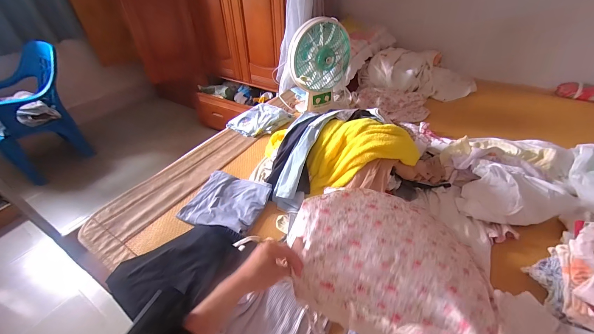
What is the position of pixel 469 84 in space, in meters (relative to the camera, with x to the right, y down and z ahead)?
(0.933, -0.443, 1.379)

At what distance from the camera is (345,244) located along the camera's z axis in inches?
19.36

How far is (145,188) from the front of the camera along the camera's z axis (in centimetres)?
84.1

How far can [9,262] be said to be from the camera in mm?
1239

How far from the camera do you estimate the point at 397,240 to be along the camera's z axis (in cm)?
49.0

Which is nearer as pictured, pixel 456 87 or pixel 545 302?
pixel 545 302

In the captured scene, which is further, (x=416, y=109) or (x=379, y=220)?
(x=416, y=109)

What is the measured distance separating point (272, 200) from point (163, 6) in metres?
1.568

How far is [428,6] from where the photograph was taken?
4.945 feet

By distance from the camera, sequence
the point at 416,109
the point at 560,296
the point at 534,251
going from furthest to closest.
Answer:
1. the point at 416,109
2. the point at 534,251
3. the point at 560,296

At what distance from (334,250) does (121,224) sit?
2.046 ft

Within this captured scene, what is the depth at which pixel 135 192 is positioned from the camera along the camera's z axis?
0.825 meters

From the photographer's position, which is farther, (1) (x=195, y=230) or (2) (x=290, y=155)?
(2) (x=290, y=155)

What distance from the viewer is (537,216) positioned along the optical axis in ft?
2.231

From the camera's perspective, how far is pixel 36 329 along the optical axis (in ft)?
3.266

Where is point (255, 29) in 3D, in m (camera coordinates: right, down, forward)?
(-0.245, -0.812, 1.512)

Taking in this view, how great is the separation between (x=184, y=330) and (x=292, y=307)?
278mm

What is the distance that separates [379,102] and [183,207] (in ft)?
3.271

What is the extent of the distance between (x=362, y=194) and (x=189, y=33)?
5.962ft

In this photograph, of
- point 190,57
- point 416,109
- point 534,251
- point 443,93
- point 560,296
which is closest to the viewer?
point 560,296

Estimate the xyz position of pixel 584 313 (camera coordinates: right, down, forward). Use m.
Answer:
(0.516, 0.263, 0.459)

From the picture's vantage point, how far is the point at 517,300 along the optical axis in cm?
50.8

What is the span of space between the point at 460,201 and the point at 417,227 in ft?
1.038
